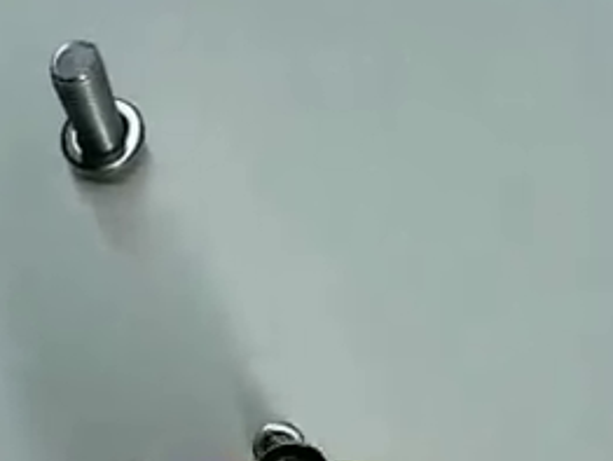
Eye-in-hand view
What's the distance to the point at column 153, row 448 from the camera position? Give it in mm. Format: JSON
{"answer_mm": 170}
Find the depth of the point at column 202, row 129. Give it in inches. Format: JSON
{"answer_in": 8.7}
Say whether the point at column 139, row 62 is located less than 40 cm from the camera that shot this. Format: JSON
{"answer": true}
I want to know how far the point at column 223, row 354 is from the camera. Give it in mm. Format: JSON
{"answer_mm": 187}
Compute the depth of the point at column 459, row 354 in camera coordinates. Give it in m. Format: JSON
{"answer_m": 0.203}
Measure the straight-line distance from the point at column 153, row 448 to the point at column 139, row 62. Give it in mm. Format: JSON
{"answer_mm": 182}
